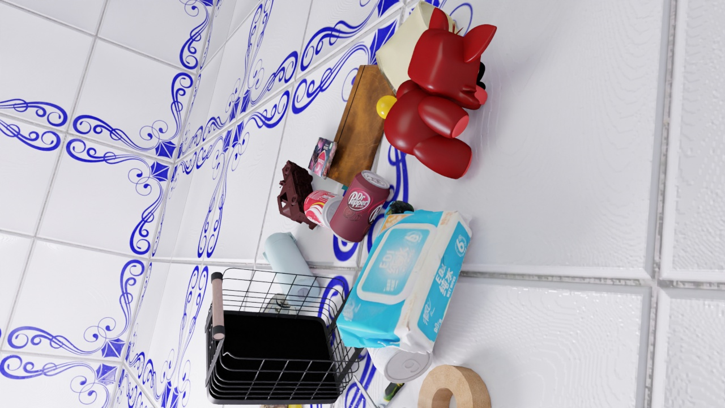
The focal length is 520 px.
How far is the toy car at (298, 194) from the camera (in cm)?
108.5
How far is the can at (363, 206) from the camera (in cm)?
85.8
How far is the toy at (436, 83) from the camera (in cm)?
69.5
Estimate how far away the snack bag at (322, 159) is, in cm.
105.9
